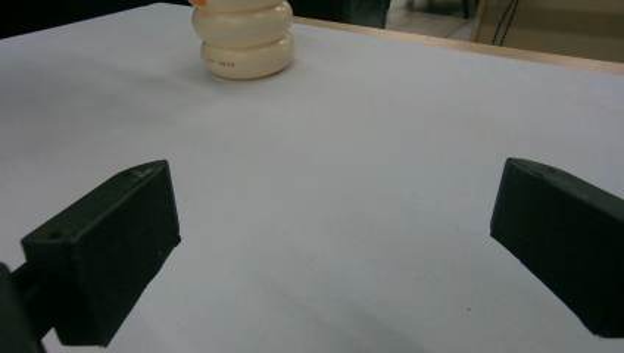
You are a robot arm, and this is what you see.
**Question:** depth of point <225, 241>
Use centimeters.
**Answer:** 17.4 cm

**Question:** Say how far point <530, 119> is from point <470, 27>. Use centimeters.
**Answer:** 310.7 cm

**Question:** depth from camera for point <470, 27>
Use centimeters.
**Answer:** 280.6 cm

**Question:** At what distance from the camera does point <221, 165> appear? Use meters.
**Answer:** 0.226 m

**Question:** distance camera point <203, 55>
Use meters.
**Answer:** 0.329 m

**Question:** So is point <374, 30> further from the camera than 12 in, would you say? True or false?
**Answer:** true

